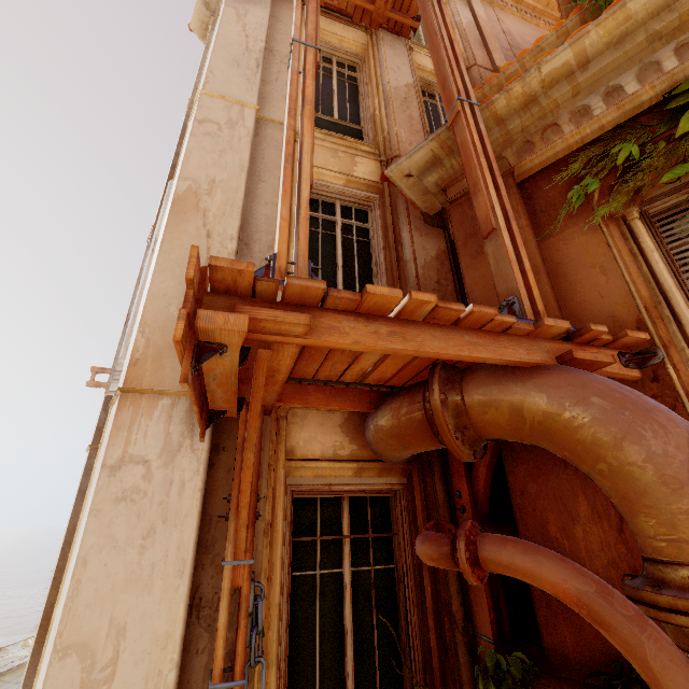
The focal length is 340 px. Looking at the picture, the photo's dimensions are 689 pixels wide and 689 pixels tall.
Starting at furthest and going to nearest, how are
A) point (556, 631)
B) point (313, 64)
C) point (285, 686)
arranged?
point (313, 64)
point (285, 686)
point (556, 631)

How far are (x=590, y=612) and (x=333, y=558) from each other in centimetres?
222

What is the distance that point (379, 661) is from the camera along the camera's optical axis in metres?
2.81

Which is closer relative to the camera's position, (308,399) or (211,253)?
(308,399)

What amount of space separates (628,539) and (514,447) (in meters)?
0.79

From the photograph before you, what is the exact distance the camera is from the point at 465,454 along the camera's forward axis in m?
2.22

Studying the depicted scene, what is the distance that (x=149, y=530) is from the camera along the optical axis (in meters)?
2.28

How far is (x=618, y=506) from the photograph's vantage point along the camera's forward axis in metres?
1.68

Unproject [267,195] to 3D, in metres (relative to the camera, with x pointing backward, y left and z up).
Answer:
(-4.02, 0.90, 1.74)

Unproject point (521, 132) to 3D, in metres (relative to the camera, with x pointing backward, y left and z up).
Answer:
(-3.44, -1.77, 2.11)

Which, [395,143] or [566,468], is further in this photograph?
[395,143]

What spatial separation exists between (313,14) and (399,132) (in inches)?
106

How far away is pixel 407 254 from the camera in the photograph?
171 inches

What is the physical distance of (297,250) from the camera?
188cm

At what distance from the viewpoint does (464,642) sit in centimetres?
266

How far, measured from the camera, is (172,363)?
2.78 m

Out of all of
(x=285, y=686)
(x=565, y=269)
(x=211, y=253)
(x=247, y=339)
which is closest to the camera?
(x=247, y=339)

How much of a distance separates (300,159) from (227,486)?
2.39 metres

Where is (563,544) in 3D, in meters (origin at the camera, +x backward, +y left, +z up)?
(-2.24, -1.42, -1.30)

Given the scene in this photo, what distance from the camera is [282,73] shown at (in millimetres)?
5156

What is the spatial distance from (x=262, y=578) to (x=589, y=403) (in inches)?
96.7

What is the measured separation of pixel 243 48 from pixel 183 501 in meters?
5.90

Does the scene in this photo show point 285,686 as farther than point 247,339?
Yes
